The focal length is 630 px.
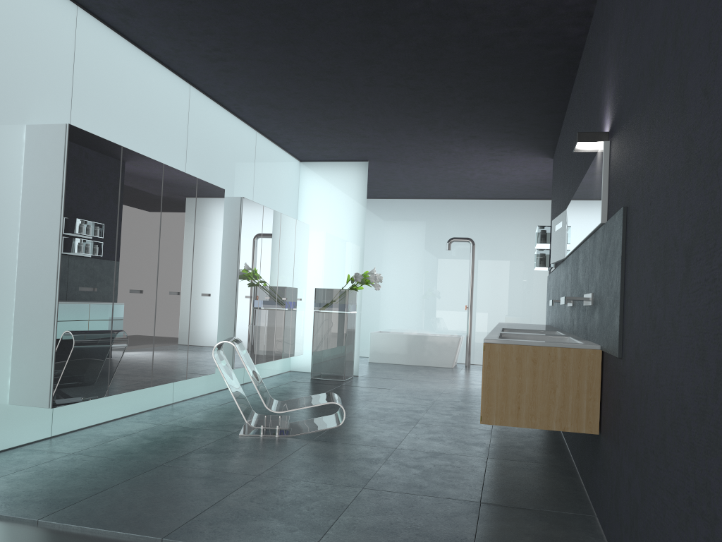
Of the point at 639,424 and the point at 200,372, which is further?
the point at 200,372

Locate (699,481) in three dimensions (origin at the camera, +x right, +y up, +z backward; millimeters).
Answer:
(1031, -600, -1906)

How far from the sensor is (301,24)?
5.69m

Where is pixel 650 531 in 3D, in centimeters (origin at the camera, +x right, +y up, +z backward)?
(116, -99, -251)

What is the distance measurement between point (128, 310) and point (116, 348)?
365 millimetres

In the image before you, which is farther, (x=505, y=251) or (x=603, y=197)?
(x=505, y=251)

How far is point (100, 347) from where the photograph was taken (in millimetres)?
5356

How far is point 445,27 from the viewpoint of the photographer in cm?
561

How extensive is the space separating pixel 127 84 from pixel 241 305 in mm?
3043

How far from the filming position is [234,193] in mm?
8709

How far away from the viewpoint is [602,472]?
3.79m

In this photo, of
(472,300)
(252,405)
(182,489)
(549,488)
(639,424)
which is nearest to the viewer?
(639,424)

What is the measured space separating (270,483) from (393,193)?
411 inches

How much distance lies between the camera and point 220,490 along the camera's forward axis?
163 inches

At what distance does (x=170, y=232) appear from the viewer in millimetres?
6389

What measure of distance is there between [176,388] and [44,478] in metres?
3.16

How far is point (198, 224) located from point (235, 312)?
1483 mm

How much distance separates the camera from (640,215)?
295 centimetres

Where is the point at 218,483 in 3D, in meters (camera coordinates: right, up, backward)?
(-0.98, -1.36, -4.30)

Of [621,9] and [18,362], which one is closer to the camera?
[621,9]

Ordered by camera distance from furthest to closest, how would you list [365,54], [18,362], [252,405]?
1. [252,405]
2. [365,54]
3. [18,362]

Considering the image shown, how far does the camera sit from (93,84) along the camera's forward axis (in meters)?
5.74

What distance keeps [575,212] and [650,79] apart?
9.63 ft
